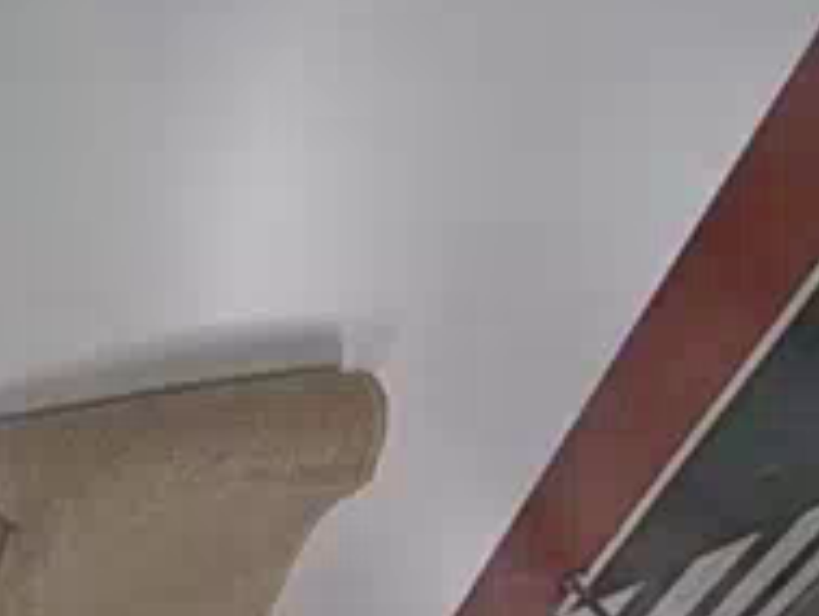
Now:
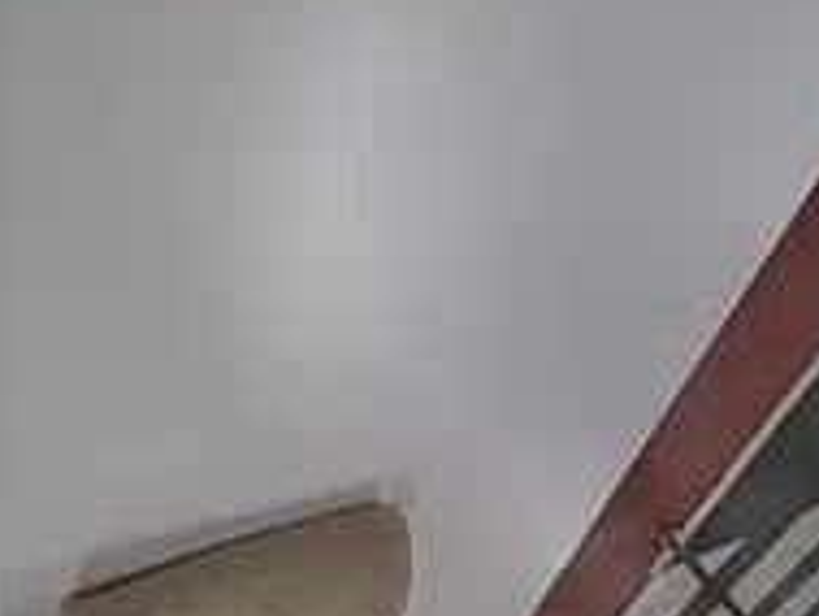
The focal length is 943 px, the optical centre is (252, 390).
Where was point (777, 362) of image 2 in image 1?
[673, 412]
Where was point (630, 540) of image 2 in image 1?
[532, 582]
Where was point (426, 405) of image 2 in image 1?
hidden
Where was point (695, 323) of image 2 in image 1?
[571, 383]
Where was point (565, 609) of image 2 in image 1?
out of view
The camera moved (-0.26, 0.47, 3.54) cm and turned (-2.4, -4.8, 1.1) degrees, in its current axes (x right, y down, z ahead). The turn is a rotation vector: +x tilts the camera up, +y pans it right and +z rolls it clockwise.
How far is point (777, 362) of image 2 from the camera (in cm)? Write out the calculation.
In image 1: (673, 412)
Lens distortion: small
With the camera's turn undone = (673, 412) rotated by (2.4, 4.8, -1.1) degrees = (772, 363)
Parallax in x = 772 - 777 = -5 px, too small to triangulate
Depth by eye: about 283.3 cm
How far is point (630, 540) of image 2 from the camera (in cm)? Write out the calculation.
In image 1: (532, 582)
Lens distortion: small
With the camera's turn undone = (532, 582) rotated by (2.4, 4.8, -1.1) degrees = (621, 540)
Parallax in x = 621 - 630 = -9 px, too small to triangulate
Depth by eye: about 334.1 cm
